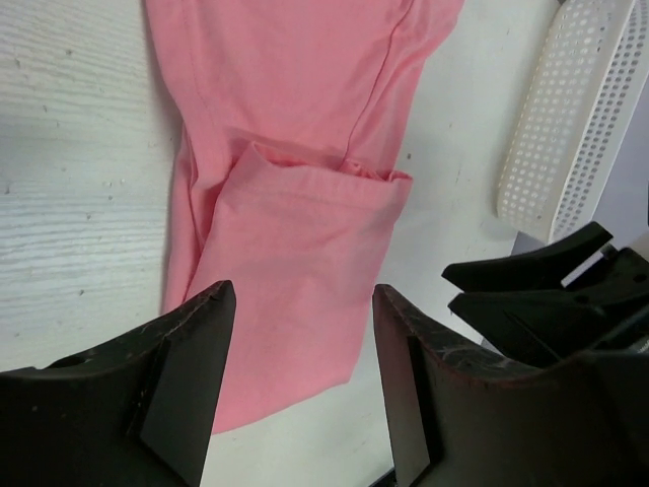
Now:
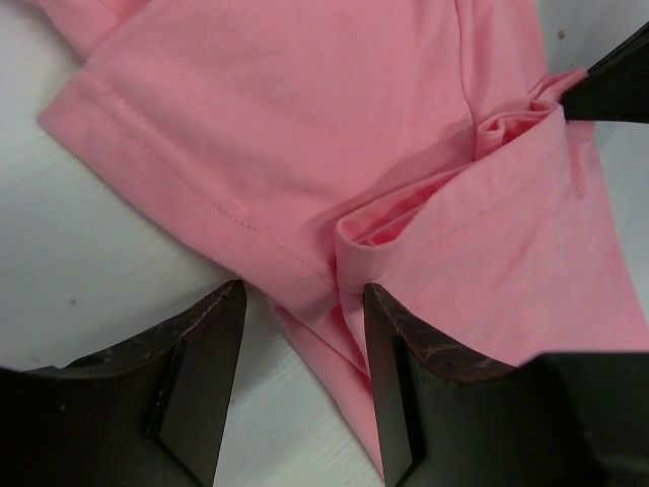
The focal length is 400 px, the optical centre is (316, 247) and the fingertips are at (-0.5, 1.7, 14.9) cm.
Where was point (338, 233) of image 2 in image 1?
[250, 145]
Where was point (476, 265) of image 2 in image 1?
[298, 229]
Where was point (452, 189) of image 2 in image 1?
[317, 172]
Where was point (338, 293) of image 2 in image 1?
[224, 182]
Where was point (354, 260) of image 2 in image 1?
[250, 165]
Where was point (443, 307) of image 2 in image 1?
[269, 237]
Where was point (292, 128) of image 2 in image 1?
[261, 73]
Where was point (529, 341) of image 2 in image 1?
[298, 300]
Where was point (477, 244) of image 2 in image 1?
[306, 216]
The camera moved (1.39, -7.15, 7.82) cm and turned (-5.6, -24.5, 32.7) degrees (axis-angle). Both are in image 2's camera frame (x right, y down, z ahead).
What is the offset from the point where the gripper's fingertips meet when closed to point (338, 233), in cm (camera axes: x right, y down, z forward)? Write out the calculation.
Same point in image 1: (250, 145)
Lens distortion: small
Corrected for the turn = (250, 145) rotated by (5.6, 24.5, -32.7) degrees = (357, 110)
Disparity in y = 110 − 233 = -123 px
Pixels from centre = 110 − 247 = -137 px
Depth = (focal length × move down − pixels from centre × move ahead) ÷ disparity = (400 × (-7.15) − (-137) × 7.82) ÷ (-123) = (-2860 − (-1071.34)) ÷ (-123) = -1788.66 ÷ (-123) = 14.5 cm
Right of the camera = (x − centre x) × depth ÷ focal length = (338 − 316) × 14.5 ÷ 400 = 0.8 cm
Down from the camera = (y − centre y) × depth ÷ focal length = (233 − 247) × 14.5 ÷ 400 = -0.5 cm
Offset = (right, down, depth) − fingertips = (0.8, -0.5, 14.5) − (-0.5, 1.7, 14.9) = (1.3, -2.2, -0.4) cm
If I closed now, would that point be between the fingertips? maybe
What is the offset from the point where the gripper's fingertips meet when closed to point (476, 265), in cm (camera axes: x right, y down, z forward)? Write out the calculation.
Same point in image 1: (298, 229)
Lens distortion: small
Corrected for the turn = (298, 229) rotated by (5.6, 24.5, -32.7) degrees = (448, 152)
Disparity in y = 152 − 265 = -113 px
Pixels from centre = 152 − 247 = -95 px
Depth = (focal length × move down − pixels from centre × move ahead) ÷ disparity = (400 × (-7.15) − (-95) × 7.82) ÷ (-113) = (-2860 − (-742.9)) ÷ (-113) = -2117.1 ÷ (-113) = 18.7 cm
Right of the camera = (x − centre x) × depth ÷ focal length = (476 − 316) × 18.7 ÷ 400 = 7.5 cm
Down from the camera = (y − centre y) × depth ÷ focal length = (265 − 247) × 18.7 ÷ 400 = 0.8 cm
Offset = (right, down, depth) − fingertips = (7.5, 0.8, 18.7) − (-0.5, 1.7, 14.9) = (8.0, -0.9, 3.8) cm
If I closed now, would that point be between the fingertips? no
